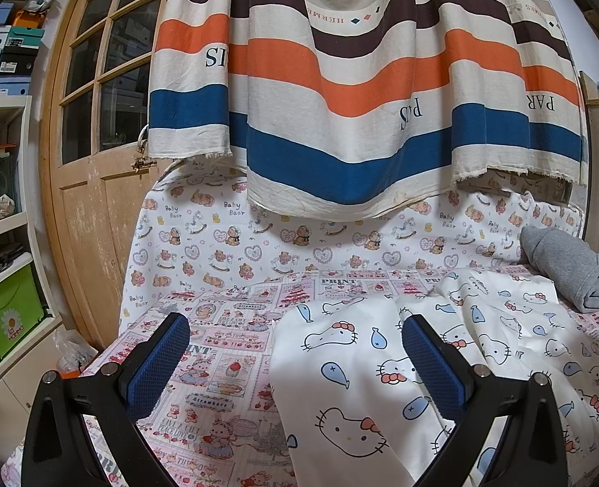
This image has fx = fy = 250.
Where along the depth axis is the spot at (x=154, y=209), counting from the camera? A rough figure will do. Answer: 447 millimeters
Please give distance of the spot at (x=214, y=215) from the spot at (x=209, y=424). A rough figure will do. Answer: 378 millimeters
Please determine whether the spot at (x=137, y=60) is closer to the camera than the spot at (x=419, y=111). Yes or no? Answer: no
How far does the camera sit from the spot at (x=206, y=165)? A rough figure will do. Answer: 426 millimeters
